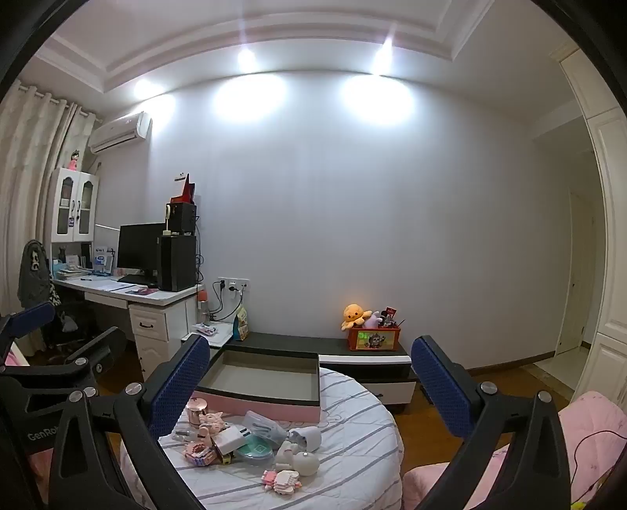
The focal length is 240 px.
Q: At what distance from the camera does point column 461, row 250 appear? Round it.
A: 1.59 metres
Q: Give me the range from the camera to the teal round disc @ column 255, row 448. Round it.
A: 0.30 metres
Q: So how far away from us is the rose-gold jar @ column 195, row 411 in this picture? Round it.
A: 0.36 metres
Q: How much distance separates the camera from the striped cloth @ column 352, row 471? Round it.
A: 0.28 metres
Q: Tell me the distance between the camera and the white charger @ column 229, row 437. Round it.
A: 0.30 metres
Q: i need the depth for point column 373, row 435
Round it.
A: 0.37 metres
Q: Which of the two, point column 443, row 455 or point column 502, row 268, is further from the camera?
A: point column 502, row 268
